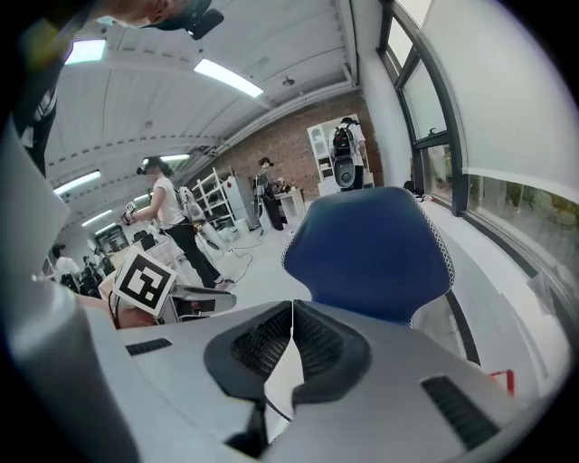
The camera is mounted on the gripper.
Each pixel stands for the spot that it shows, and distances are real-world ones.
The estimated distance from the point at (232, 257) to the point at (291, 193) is 184.1 centimeters.
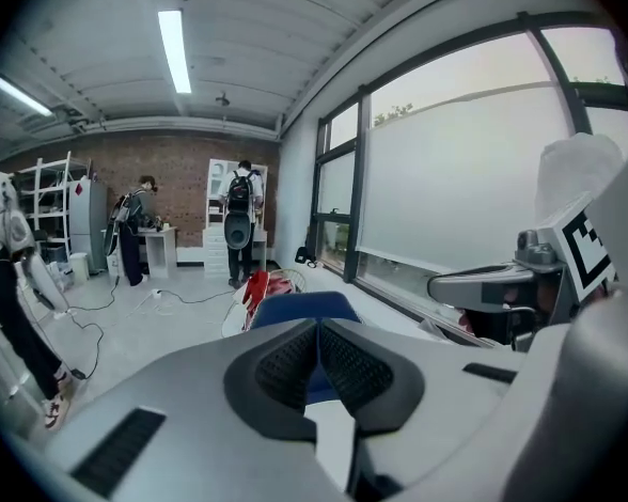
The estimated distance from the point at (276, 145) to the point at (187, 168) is 184.9 centimeters.
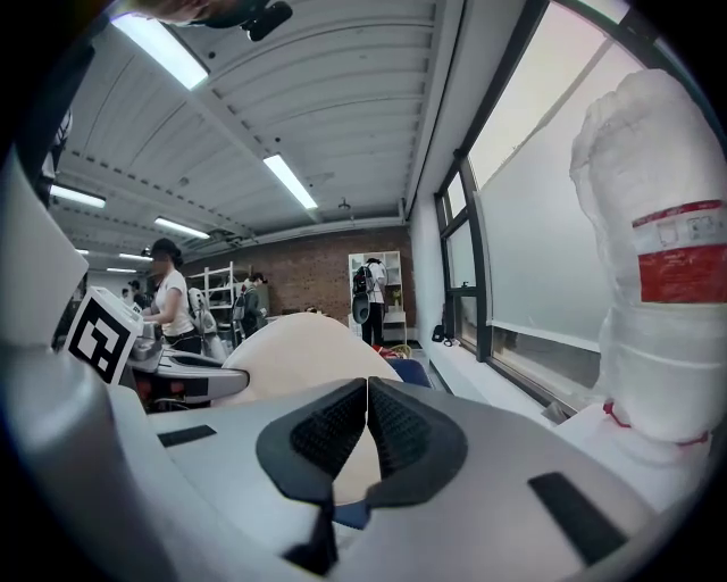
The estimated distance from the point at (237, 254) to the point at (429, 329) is 496.8 centimeters.
